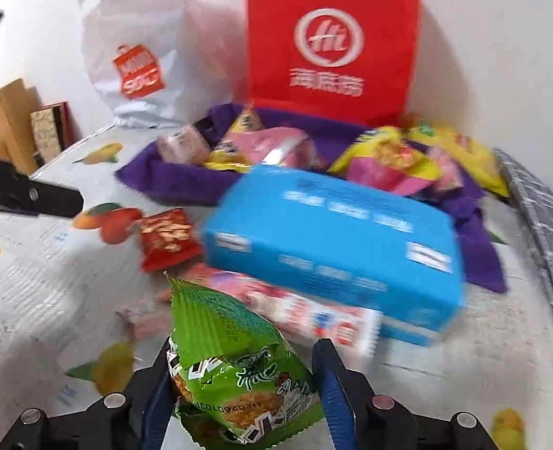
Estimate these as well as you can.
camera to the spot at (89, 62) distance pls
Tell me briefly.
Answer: Around 38.5cm.
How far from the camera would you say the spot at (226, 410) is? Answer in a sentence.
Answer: It's 7.7cm away.
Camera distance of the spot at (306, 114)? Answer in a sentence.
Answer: That's 39.4cm.
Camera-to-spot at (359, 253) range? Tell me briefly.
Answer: Approximately 15.2cm.
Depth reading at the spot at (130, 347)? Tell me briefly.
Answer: Somewhere near 15.4cm.
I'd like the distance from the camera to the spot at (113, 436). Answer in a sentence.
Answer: Its depth is about 5.1cm.
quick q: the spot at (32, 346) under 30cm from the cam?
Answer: yes
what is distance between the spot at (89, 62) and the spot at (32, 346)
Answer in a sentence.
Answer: The distance is about 47.5cm.
